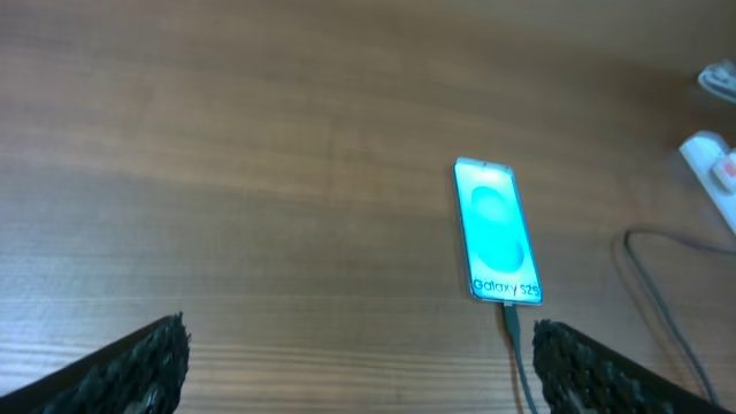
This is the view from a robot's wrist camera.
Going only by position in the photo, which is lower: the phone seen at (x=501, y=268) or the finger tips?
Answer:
the finger tips
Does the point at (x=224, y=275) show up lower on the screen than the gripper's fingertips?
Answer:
no
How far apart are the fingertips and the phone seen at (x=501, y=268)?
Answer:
around 0.261 metres
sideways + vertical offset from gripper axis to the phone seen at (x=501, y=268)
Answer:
right: 0.118 metres, down: 0.120 metres
